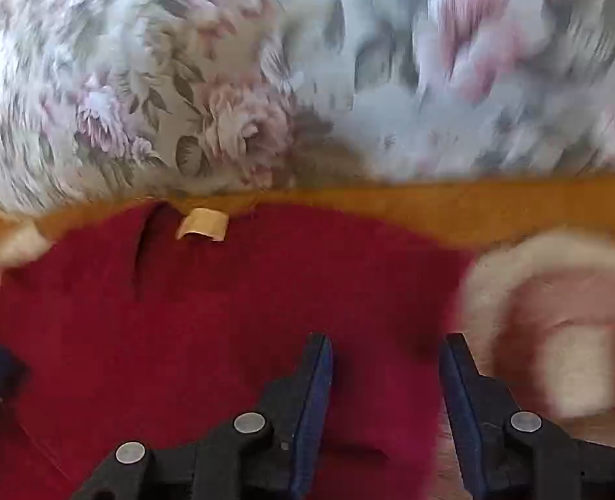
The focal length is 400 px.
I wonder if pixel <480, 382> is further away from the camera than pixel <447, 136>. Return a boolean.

false

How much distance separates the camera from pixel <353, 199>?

about 25.2 centimetres

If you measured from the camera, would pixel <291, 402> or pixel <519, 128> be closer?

pixel <291, 402>

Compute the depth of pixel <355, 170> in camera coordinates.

about 25.3 centimetres

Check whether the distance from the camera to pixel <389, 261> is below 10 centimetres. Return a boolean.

false

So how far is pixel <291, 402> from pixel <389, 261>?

about 11.6 centimetres

